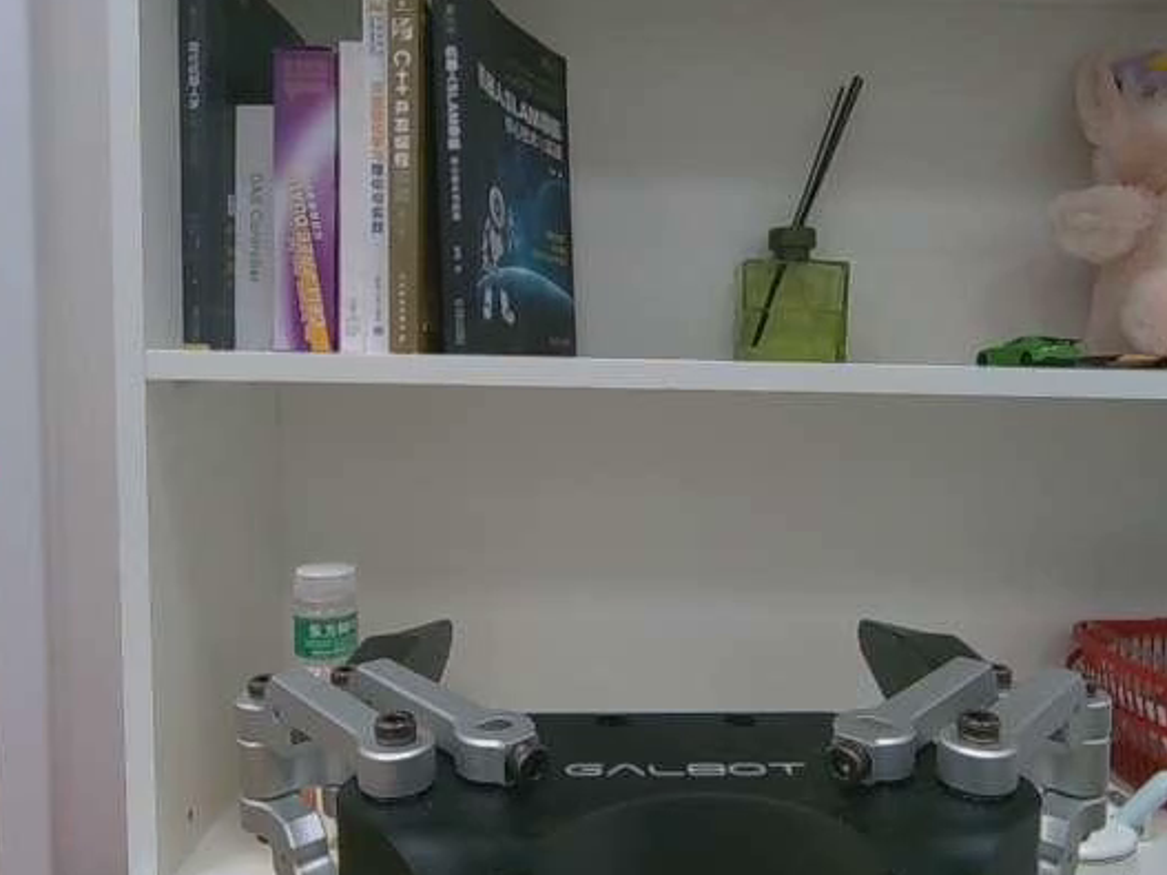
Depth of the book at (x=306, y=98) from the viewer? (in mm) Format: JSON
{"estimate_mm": 575}

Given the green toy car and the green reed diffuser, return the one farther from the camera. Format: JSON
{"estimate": "green reed diffuser"}

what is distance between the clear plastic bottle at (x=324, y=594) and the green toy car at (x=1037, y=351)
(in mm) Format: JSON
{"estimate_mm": 484}

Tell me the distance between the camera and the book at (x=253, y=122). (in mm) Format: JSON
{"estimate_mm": 584}

